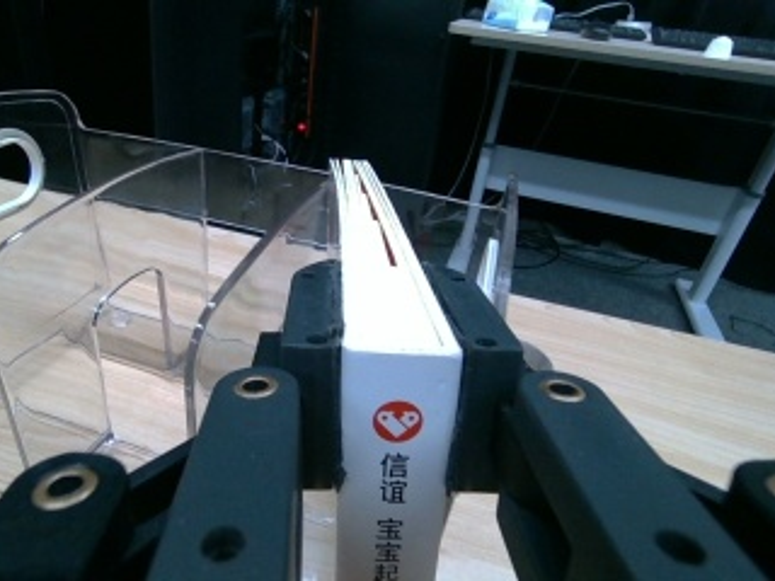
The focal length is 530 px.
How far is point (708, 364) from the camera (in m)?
0.357
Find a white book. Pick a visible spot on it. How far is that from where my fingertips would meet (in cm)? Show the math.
Where the fingertips would meet: pixel (377, 320), depth ≈ 11.2 cm
White book: pixel (403, 354), depth ≈ 7.4 cm
Forward = object depth − fingertip depth = 7.4 − 11.2 = -3.8 cm
Right of the fingertips ≈ 0.1 cm
Down from the fingertips ≈ 0.2 cm
Total distance = √(forward² + right² + down²) = √((-3.8)² + 0.1² + 0.2²) = 3.8 cm
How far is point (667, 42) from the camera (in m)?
1.177
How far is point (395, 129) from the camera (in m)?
1.722
